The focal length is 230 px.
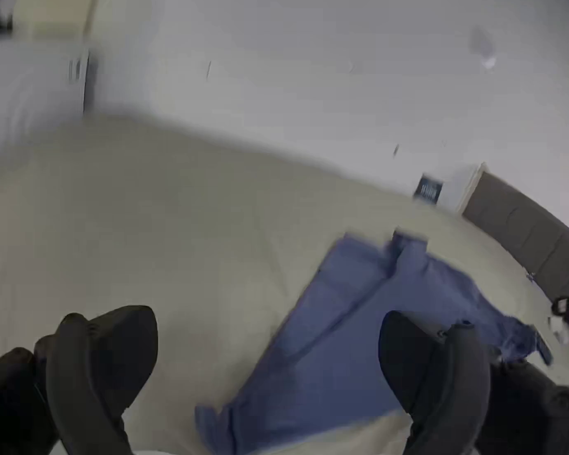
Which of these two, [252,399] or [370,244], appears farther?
[370,244]

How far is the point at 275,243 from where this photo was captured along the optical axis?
40.6cm

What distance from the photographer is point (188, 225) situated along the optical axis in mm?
367

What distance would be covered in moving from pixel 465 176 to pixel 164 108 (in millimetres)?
1698

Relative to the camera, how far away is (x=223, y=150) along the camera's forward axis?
778mm

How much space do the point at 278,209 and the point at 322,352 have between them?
0.332 m

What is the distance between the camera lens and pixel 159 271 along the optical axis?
0.896 ft

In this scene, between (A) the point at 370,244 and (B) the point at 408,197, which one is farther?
(B) the point at 408,197

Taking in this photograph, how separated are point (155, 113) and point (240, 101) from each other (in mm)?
419

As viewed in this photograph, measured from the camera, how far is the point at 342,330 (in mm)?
287

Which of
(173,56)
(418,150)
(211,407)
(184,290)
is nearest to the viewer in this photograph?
(211,407)

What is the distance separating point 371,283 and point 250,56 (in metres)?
0.966

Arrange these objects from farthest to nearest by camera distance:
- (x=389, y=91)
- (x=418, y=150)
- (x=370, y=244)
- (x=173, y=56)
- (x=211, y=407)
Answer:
(x=418, y=150)
(x=389, y=91)
(x=173, y=56)
(x=370, y=244)
(x=211, y=407)

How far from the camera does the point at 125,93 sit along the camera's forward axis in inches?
32.74

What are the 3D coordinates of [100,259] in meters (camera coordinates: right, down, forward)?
(-0.241, 0.049, 0.244)

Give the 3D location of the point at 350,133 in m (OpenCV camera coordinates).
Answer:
(0.310, -0.431, 0.998)

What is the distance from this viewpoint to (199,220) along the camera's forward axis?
387 millimetres

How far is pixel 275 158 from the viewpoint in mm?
893

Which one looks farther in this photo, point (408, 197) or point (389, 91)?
point (408, 197)

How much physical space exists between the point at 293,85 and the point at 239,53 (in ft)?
0.917

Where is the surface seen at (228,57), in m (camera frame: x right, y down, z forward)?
(-0.231, -0.724, 0.800)

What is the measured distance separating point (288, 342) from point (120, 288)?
8.22 inches

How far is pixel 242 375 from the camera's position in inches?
8.16
